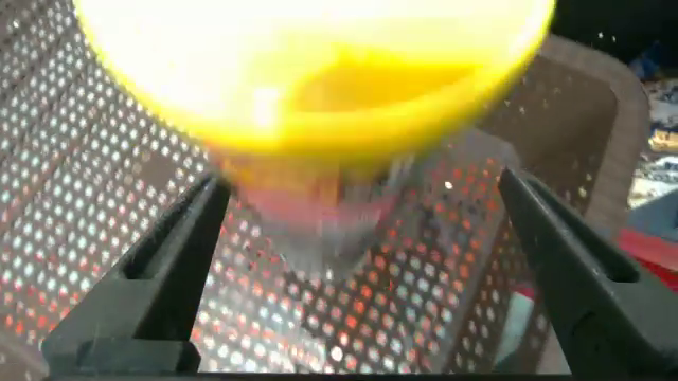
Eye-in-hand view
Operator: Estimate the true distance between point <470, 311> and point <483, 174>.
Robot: about 0.100 m
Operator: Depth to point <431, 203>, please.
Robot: about 0.257 m
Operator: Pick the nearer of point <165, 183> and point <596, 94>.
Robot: point <596, 94>
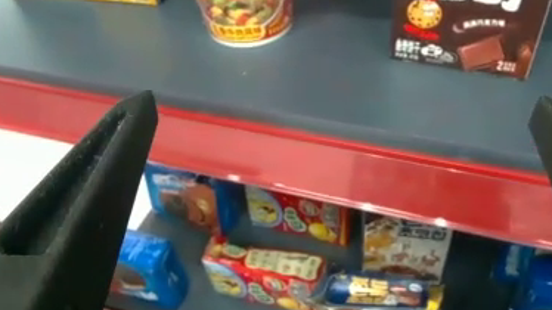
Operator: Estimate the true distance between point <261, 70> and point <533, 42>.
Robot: about 0.171 m
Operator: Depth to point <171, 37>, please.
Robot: about 0.369 m
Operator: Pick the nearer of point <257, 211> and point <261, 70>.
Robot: point <261, 70>
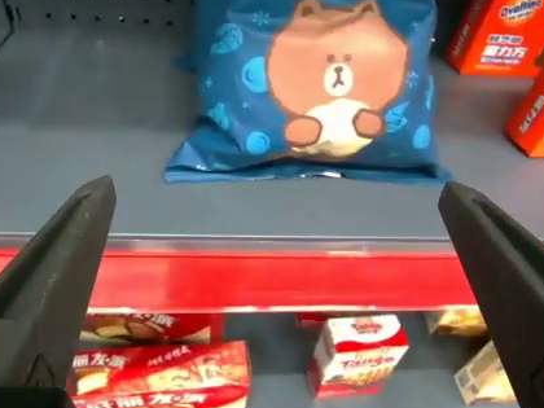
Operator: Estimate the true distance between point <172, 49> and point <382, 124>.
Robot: about 0.249 m
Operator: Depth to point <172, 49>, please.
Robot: about 0.435 m
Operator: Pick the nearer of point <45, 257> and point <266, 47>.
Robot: point <45, 257>
